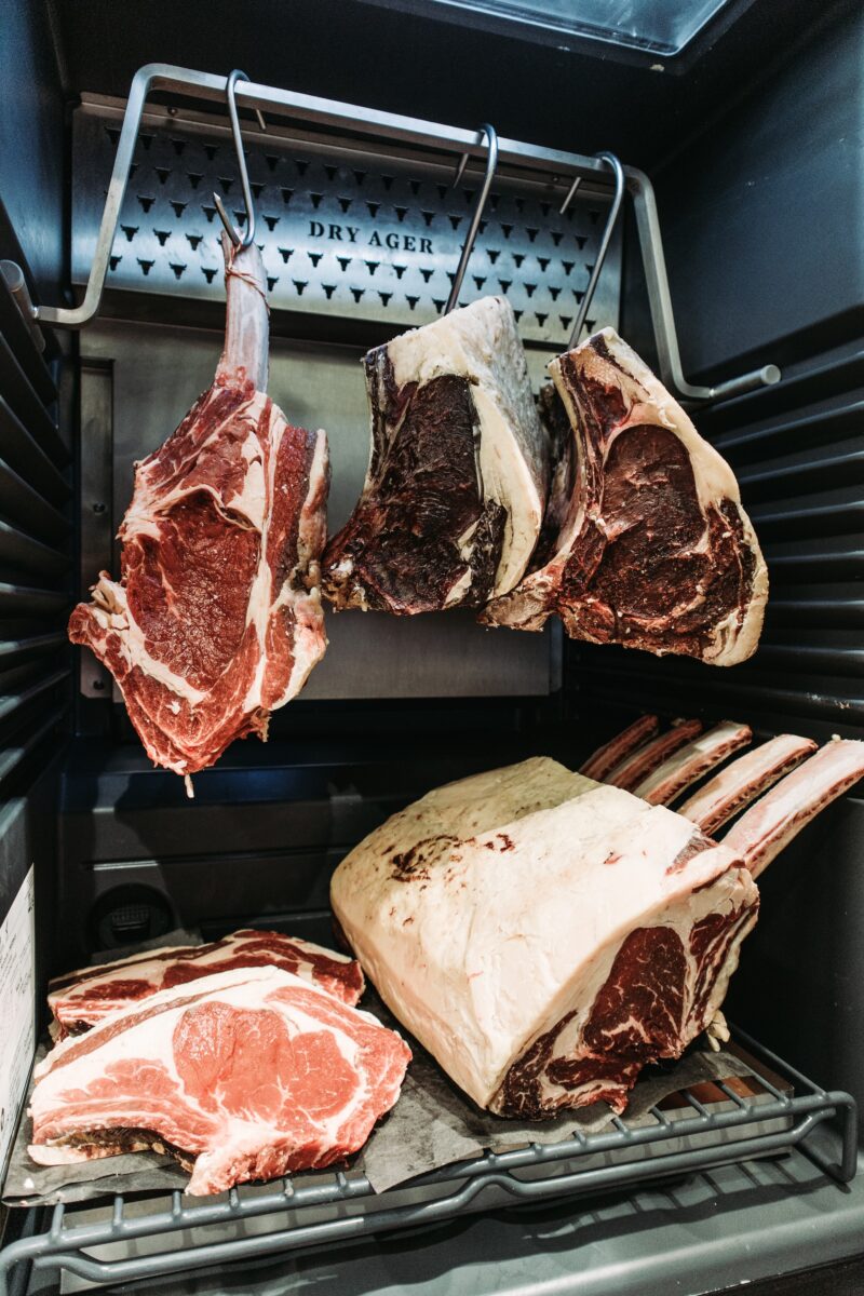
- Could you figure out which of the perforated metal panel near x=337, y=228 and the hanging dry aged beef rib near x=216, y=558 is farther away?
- the perforated metal panel
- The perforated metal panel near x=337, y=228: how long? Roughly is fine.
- 0.44 m
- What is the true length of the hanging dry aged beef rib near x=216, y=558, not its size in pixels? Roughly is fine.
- 0.35 m
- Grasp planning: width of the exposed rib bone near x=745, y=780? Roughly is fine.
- 0.03 m
